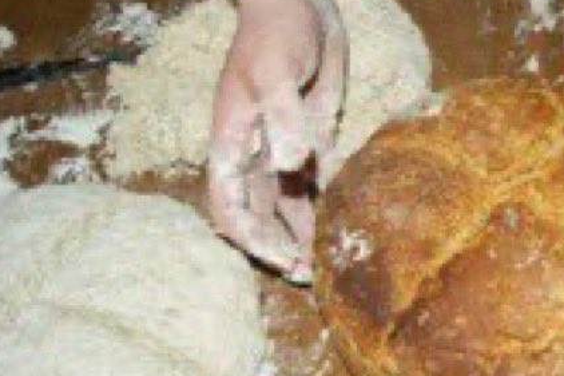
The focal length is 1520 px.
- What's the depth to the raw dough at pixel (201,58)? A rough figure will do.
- Approximately 1.09 m.
